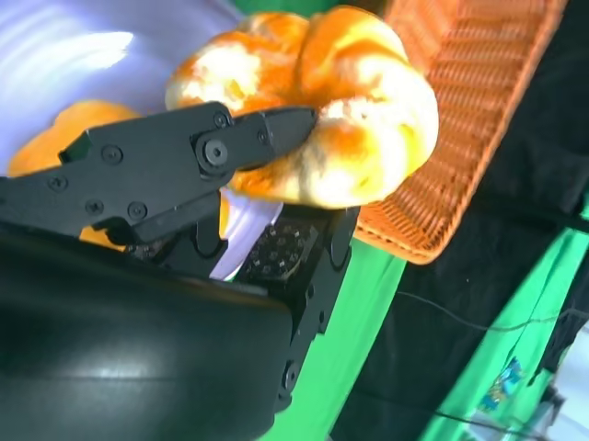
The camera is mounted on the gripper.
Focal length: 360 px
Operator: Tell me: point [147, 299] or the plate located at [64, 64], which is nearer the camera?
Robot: Point [147, 299], by the look of it.
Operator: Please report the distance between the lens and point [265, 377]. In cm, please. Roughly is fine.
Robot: Point [265, 377] sits about 10 centimetres away.
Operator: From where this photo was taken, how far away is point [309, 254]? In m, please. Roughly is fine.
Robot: Depth: 0.13 metres.
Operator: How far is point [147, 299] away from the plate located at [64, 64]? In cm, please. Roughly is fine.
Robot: They're about 16 centimetres apart.
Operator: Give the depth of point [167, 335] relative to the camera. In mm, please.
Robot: It's 71 millimetres away.
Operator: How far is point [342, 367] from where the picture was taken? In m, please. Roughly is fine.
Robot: 0.44 metres.
